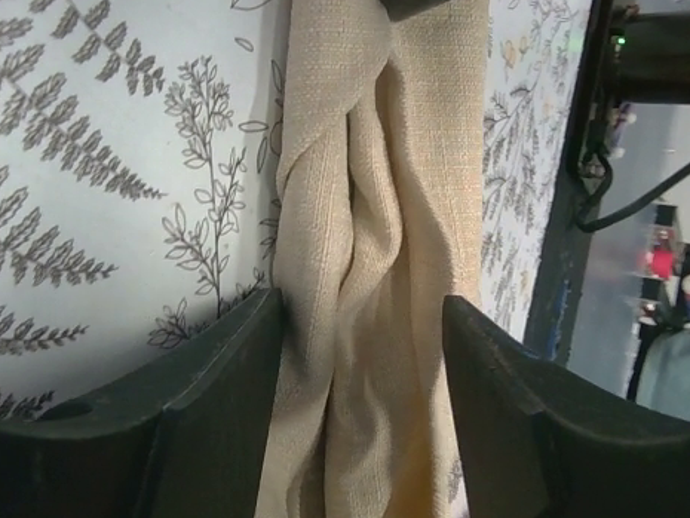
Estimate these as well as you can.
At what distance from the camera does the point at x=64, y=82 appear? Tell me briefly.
The point at x=64, y=82 sits 10.1 cm from the camera.
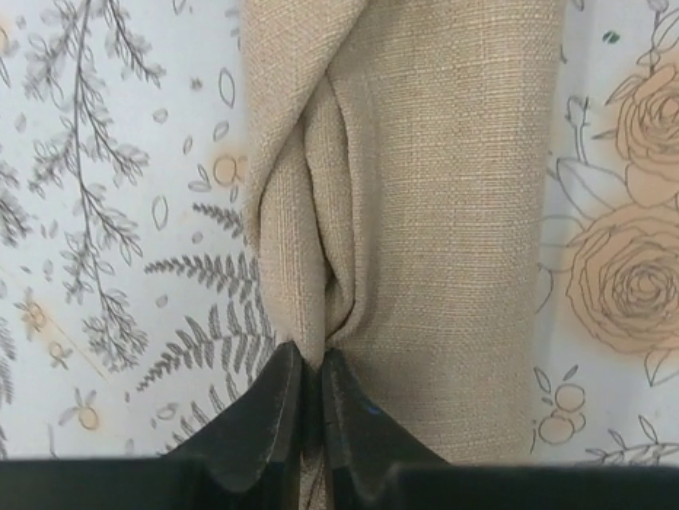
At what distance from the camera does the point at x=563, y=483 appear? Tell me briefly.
The point at x=563, y=483 sits 3.3 cm from the camera.
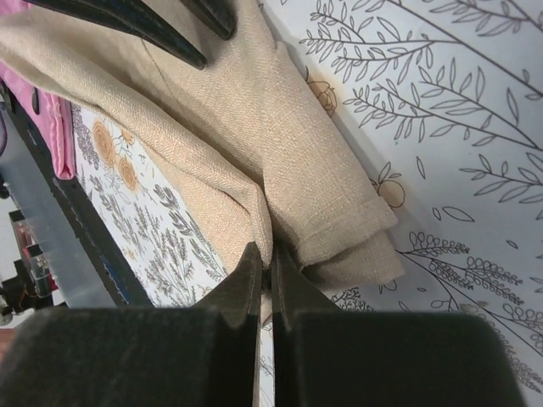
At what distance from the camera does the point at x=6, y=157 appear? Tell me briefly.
The point at x=6, y=157 sits 70.3 cm from the camera.
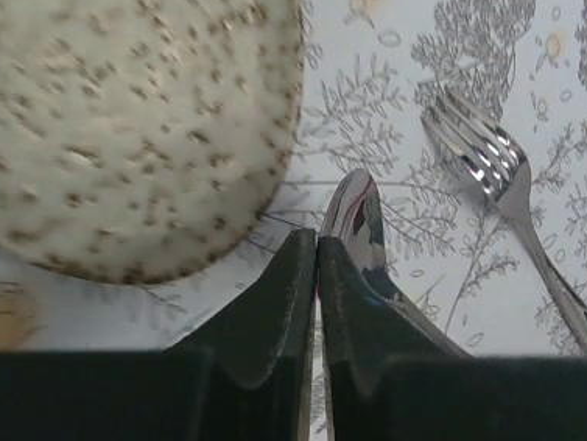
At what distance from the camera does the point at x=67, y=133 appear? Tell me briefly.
The point at x=67, y=133 sits 14.7 cm from the camera.
